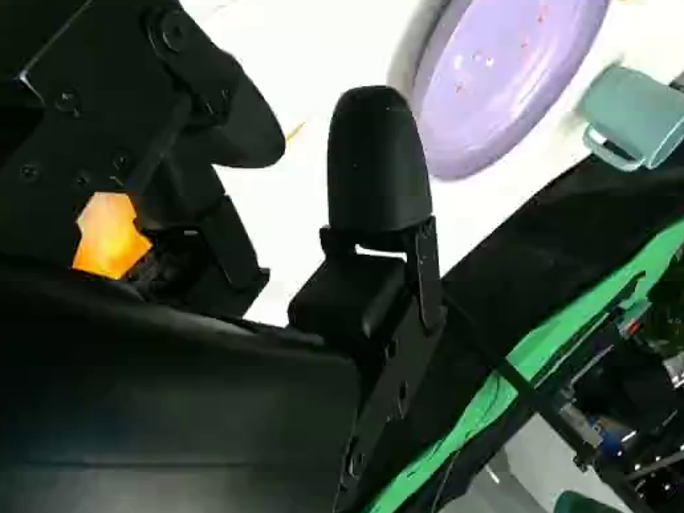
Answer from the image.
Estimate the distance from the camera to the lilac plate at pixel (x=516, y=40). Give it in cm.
36.2
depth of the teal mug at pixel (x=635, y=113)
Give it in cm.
48.9
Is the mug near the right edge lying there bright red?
No, it's a muted teal.
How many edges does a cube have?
A cube has 12 edges.
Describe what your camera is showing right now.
Black gripper parts fill the left and centre of the view, with a purple plate and a mug on a white surface beyond them, and a green strip, dark fabric and clutter at the right.
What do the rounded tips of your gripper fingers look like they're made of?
Black plastic or rubber
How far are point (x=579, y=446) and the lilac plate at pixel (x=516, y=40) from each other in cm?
63.9
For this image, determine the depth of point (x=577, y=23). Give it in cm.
37.9
